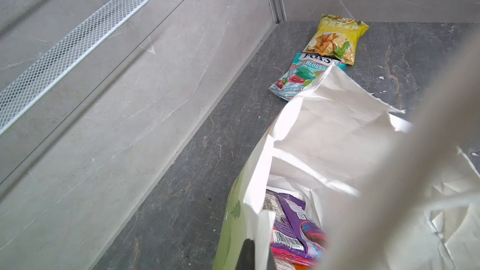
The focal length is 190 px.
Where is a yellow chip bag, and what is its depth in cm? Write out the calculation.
Location: (340, 31)
Opposite edges: (331, 56), (342, 17)
Size in pixels = √((342 − 331)² + (56 − 17)²) = 41 px
True size ≈ 10.4 cm
Distance = focal length × true size / size in pixels = 190 × 10.4 / 41 = 48.2 cm
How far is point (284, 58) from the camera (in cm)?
56.1
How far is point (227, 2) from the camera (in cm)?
53.0
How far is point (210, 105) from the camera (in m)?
0.575
